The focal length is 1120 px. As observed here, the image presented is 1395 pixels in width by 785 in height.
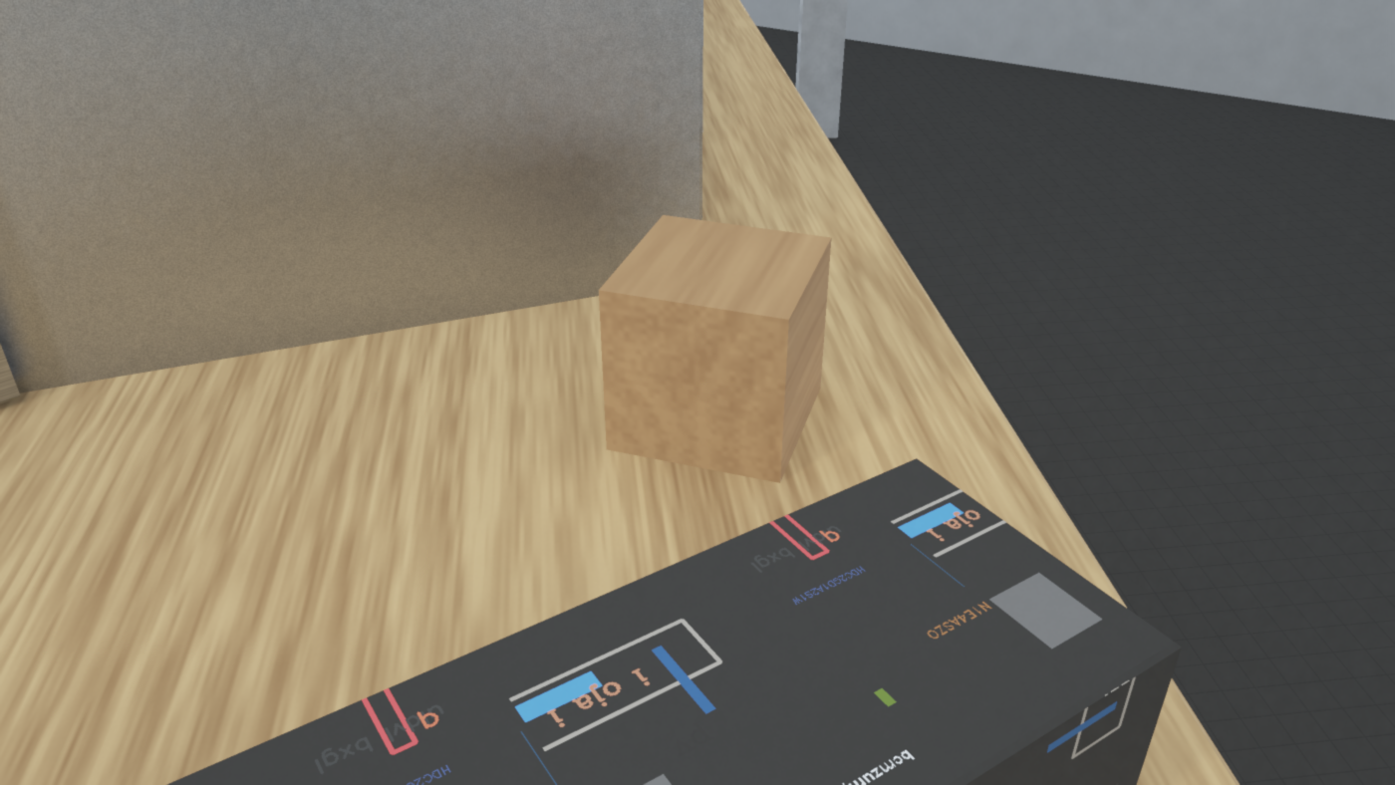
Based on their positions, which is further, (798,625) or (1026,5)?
(1026,5)

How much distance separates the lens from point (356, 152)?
273mm

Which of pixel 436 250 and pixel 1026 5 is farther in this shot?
pixel 1026 5

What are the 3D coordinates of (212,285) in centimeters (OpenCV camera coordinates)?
(-12.0, -2.7, 27.7)

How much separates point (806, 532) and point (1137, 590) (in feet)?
4.480

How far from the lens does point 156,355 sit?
281mm

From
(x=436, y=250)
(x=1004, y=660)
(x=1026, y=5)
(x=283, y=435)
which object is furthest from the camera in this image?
(x=1026, y=5)

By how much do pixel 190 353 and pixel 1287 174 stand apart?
2786 millimetres

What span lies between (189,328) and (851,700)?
0.210 m

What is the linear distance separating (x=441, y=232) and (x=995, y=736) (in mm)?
204

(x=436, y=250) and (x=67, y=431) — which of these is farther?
(x=436, y=250)

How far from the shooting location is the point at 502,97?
27.9 centimetres

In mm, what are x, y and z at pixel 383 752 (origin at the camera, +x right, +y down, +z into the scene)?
(-38, 43, 134)

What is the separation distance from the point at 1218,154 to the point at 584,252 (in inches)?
108.58

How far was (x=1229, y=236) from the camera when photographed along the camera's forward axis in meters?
2.297

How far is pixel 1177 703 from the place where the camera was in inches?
7.56

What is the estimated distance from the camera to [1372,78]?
9.479 ft

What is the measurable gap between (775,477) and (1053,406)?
1608 millimetres

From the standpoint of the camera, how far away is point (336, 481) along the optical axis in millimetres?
244

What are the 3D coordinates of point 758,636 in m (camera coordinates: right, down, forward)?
(0.008, 0.033, 0.151)

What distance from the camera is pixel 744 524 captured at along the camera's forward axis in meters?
0.232

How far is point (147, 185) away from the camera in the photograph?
0.854 ft

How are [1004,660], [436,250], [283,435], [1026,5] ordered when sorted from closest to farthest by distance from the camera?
[1004,660] < [283,435] < [436,250] < [1026,5]
